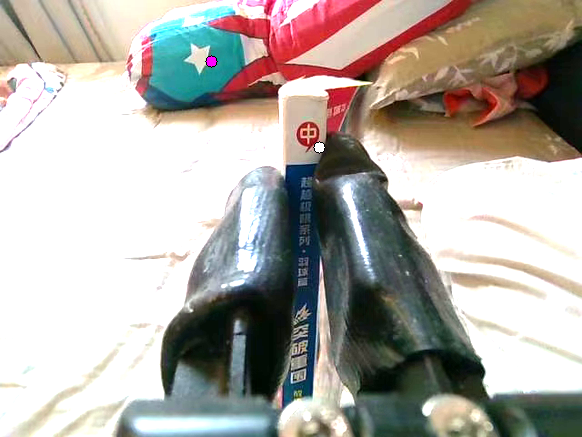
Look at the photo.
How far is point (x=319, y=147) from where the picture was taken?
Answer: ~3.3 in
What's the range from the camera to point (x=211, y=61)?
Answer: ~35.4 in
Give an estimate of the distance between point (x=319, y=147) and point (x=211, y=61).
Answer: ~36.1 in
